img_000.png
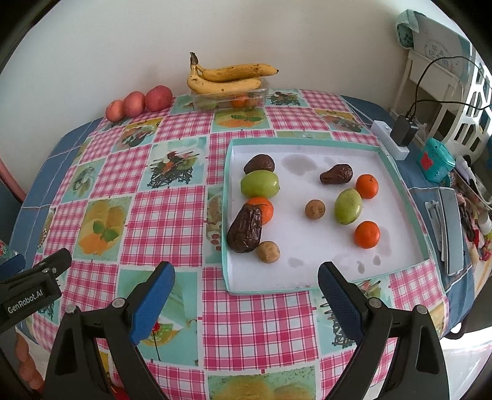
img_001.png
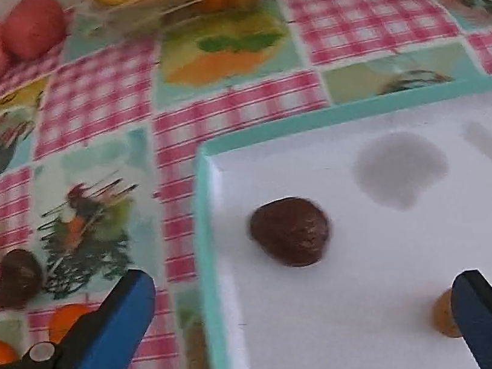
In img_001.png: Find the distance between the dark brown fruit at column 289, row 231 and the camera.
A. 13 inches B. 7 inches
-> B.
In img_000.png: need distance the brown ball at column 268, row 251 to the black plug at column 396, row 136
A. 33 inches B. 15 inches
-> B.
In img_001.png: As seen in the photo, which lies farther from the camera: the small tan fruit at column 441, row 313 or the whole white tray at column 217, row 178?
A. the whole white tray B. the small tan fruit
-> A.
